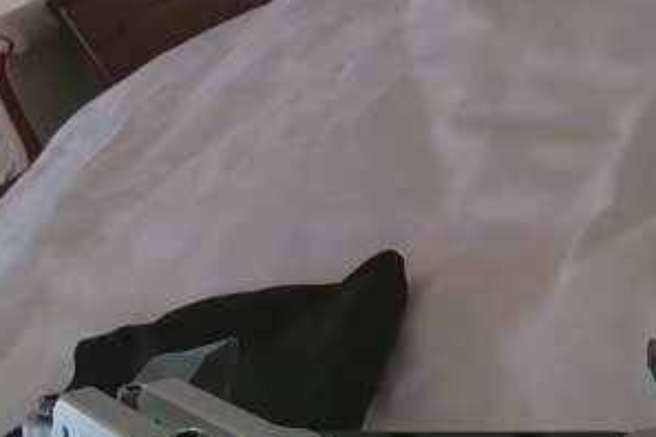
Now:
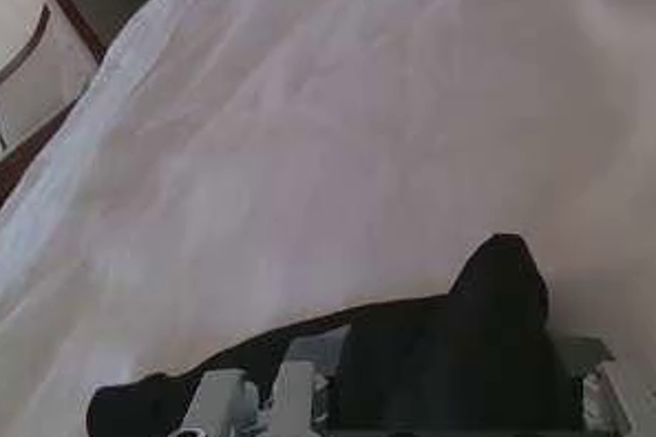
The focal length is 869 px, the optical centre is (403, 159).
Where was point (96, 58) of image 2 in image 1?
[28, 147]
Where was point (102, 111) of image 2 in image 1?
[53, 181]
